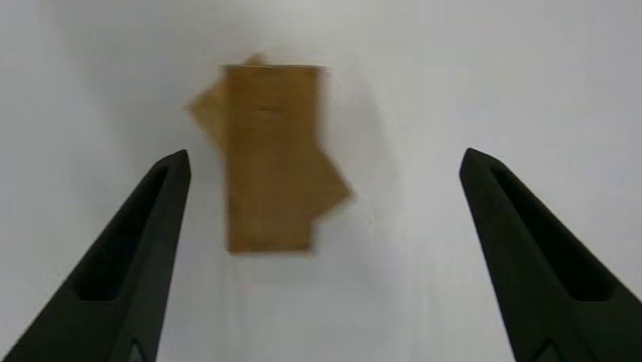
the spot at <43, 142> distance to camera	18 centimetres.
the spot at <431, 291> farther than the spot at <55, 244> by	4 centimetres.
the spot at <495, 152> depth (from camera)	22 centimetres.
